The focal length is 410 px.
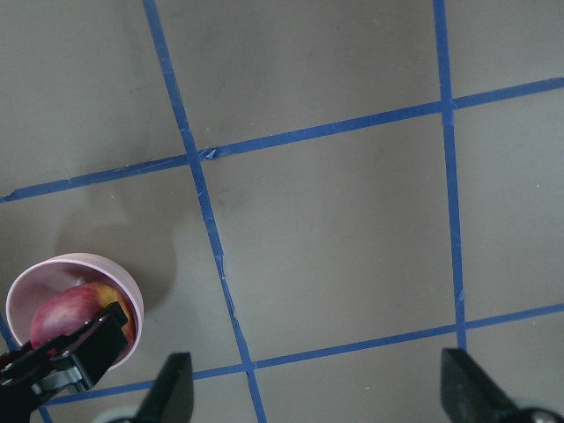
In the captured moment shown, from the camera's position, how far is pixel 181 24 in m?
0.333

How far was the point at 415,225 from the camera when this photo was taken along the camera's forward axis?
396 mm

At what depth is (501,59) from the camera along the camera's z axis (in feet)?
1.146

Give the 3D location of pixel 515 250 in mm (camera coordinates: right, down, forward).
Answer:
(232, 38, 408)

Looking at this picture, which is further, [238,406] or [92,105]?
[238,406]

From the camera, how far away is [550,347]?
447mm

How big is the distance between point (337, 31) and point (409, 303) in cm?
27.3

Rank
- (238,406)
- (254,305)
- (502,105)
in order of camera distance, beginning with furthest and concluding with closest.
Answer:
(238,406) > (254,305) > (502,105)

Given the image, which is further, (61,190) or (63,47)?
(61,190)

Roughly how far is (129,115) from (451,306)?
1.200 ft

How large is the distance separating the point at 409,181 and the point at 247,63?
18.1 cm

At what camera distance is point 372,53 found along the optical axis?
345 mm

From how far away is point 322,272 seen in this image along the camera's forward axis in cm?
40.9

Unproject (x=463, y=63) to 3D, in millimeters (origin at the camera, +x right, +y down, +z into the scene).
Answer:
(154, -128, 349)

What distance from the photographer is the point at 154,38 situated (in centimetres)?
33.6

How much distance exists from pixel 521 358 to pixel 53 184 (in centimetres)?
51.5

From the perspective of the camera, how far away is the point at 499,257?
16.15 inches

